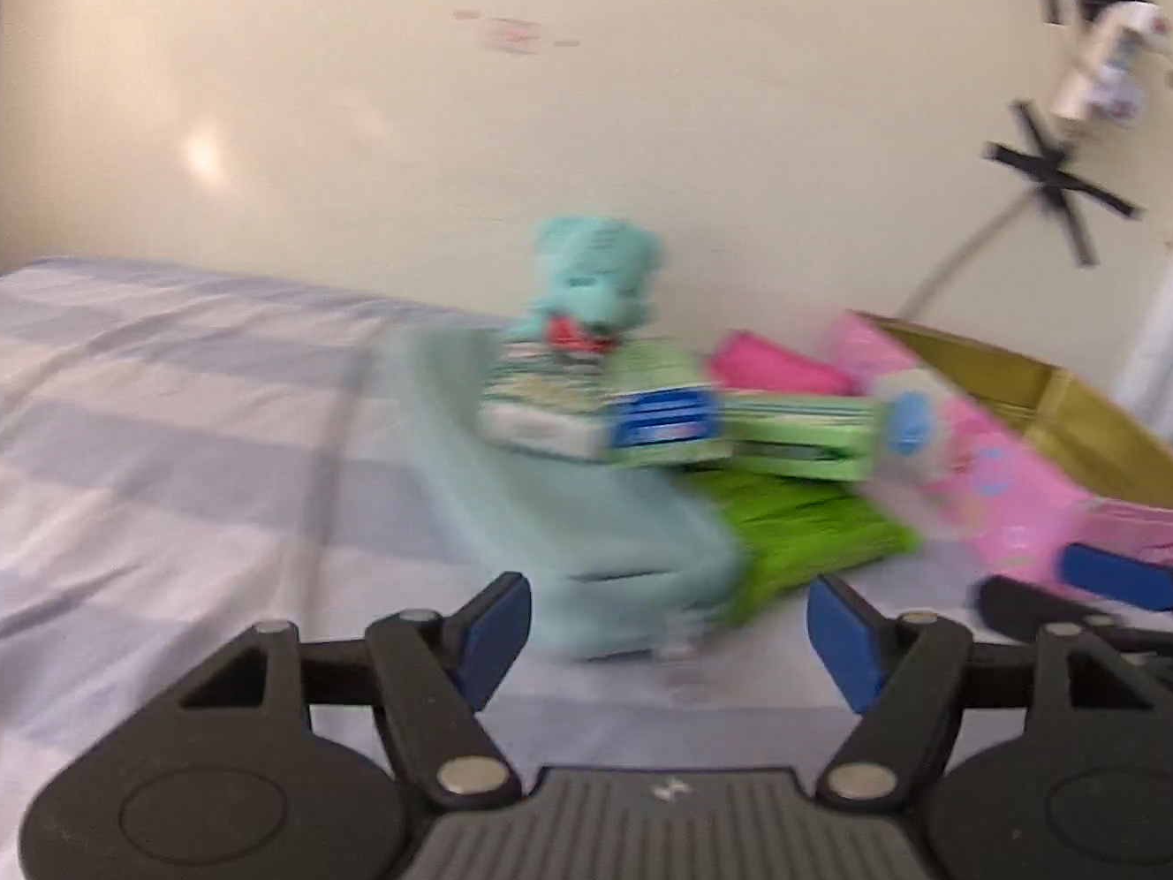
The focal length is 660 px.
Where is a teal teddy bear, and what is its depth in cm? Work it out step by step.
Position in the image: (596, 264)
Edges: (540, 273), (647, 300)
Span in the image = sqrt((647 - 540)^2 + (300 - 273)^2) = 110 px
Real span ≈ 7.1 cm
Depth = focal length * real span / span in the image = 660 * 7.1 / 110 = 42.6 cm
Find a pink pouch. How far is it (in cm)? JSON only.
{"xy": [749, 360], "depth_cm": 43.9}
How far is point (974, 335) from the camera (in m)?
0.60
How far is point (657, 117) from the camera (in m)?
0.45
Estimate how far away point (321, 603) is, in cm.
20.6
